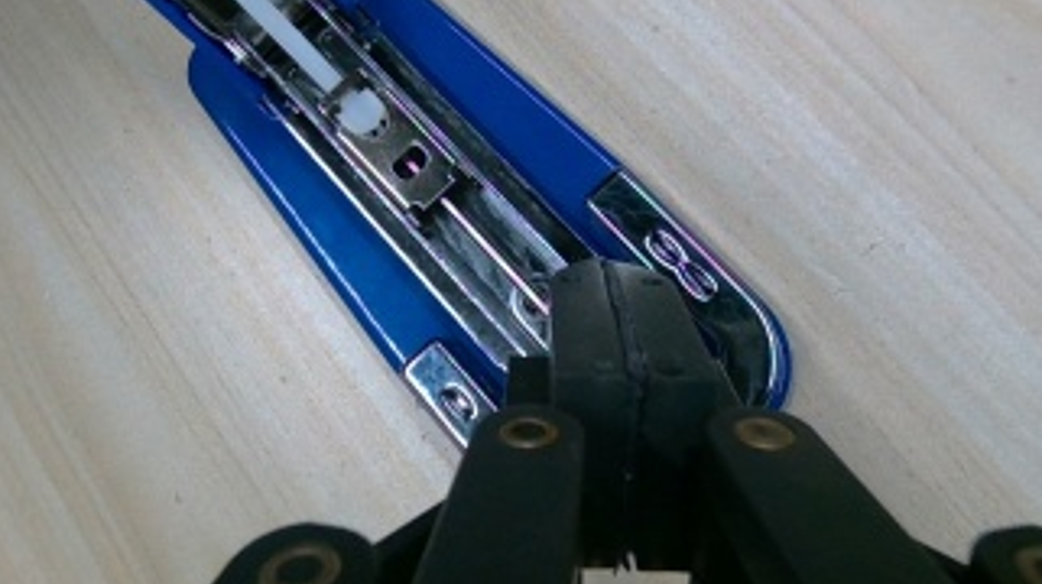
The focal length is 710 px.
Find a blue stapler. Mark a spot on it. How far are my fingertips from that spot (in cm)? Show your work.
Where the fingertips would meet: at (599, 333), depth ≈ 11.2 cm
Blue stapler: at (443, 189), depth ≈ 13.0 cm
Ahead = object depth - fingertip depth = 13.0 - 11.2 = 1.8 cm
Right of the fingertips ≈ -2.7 cm
Down from the fingertips ≈ -2.5 cm
Total distance = √(ahead² + right² + down²) = √(1.8² + (-2.7)² + (-2.5)²) = 4.1 cm
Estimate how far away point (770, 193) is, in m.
0.14
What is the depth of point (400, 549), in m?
0.06
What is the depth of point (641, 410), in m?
0.08
